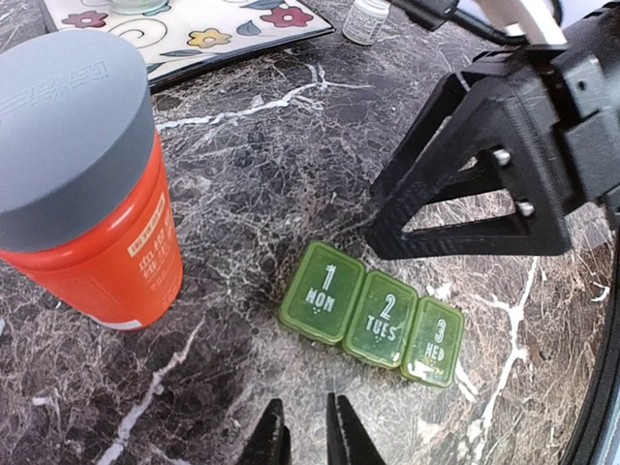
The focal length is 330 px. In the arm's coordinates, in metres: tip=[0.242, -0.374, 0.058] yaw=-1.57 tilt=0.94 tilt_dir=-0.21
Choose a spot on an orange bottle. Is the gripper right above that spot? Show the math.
Orange bottle: pixel (87, 222)
Going straight down, the gripper lands at: (278, 406)
Error right in the image ≈ -0.057 m
Error up in the image ≈ 0.031 m
Image right, in the arm's axes = (cos(yaw), sin(yaw)) = (cos(-1.57), sin(-1.57)) = (0.001, -1.000)
Image up, in the arm's axes = (-sin(yaw), cos(yaw)) = (1.000, 0.001)
Move = error right · image right + error up · image up = -0.057 · (0.001, -1.000) + 0.031 · (1.000, 0.001) = (0.031, 0.057) m
Goal = tip + move = (0.242, -0.374) + (0.031, 0.057) = (0.273, -0.317) m
Length of the move = √(0.031² + 0.057²) = 0.065 m
Lined up (within 0.02 m)? 0.065 ≥ 0.02, so no
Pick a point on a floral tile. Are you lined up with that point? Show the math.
Floral tile: pixel (188, 38)
Going straight down, the gripper lands at: (278, 406)
Error right in the image ≈ -0.080 m
Error up in the image ≈ 0.233 m
Image right, in the arm's axes = (cos(yaw), sin(yaw)) = (cos(-1.57), sin(-1.57)) = (0.001, -1.000)
Image up, in the arm's axes = (-sin(yaw), cos(yaw)) = (1.000, 0.001)
Move = error right · image right + error up · image up = -0.080 · (0.001, -1.000) + 0.233 · (1.000, 0.001) = (0.233, 0.080) m
Goal = tip + move = (0.242, -0.374) + (0.233, 0.080) = (0.475, -0.294) m
Length of the move = √(0.233² + 0.080²) = 0.246 m
Lined up (within 0.02 m)? 0.246 ≥ 0.02, so no
